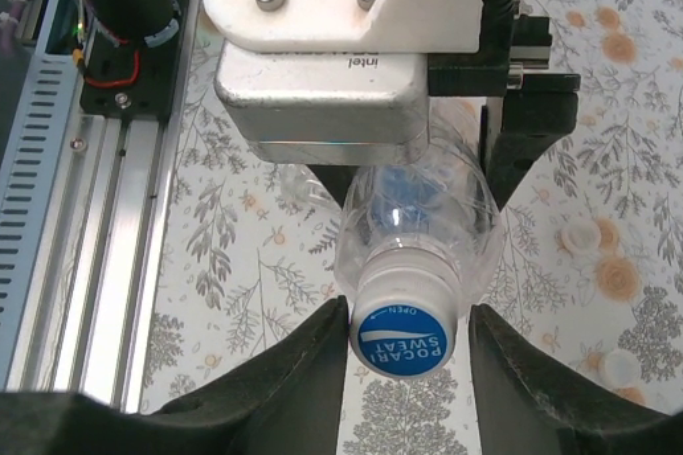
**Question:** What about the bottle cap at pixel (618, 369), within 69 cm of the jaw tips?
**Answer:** yes

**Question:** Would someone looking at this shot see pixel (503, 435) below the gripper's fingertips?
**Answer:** yes

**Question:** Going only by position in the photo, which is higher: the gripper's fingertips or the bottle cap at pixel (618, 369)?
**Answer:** the gripper's fingertips

